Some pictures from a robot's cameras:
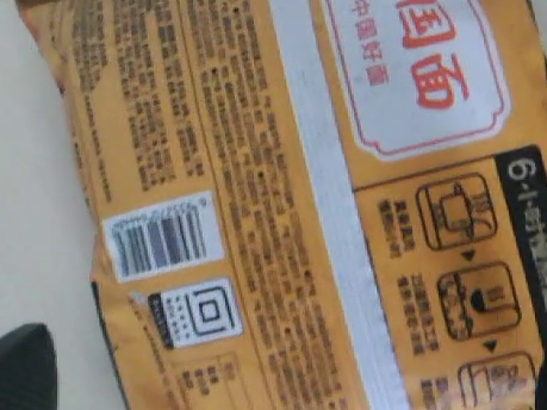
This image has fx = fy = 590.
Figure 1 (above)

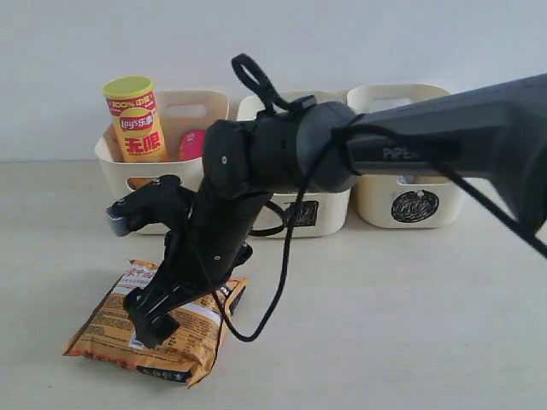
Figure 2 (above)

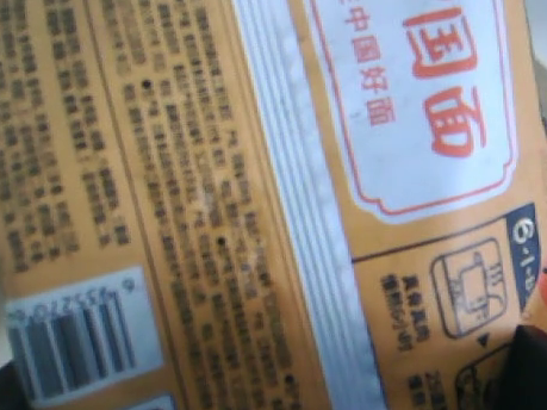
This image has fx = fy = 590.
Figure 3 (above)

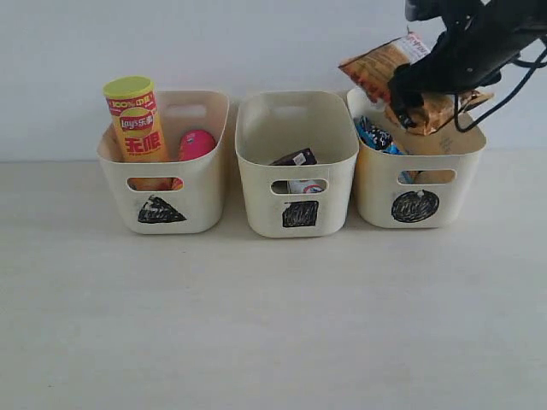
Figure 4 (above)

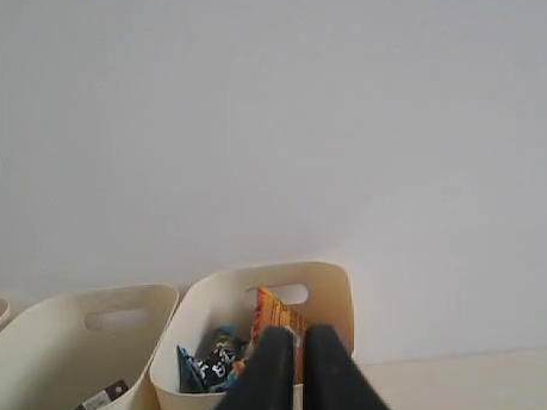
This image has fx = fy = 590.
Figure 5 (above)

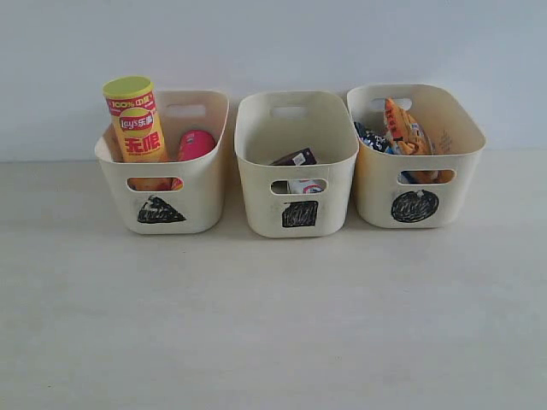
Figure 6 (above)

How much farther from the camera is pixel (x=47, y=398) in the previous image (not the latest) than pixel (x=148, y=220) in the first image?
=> 20.5 inches
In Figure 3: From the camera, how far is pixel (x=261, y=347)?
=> 3.4 inches
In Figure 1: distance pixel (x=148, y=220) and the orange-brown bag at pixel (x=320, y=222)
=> 1.7 inches
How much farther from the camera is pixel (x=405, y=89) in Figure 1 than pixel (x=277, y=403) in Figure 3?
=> 1.7 inches
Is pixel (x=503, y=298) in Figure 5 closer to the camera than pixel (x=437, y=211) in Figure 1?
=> No
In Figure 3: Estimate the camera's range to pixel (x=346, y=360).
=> 3.5 inches
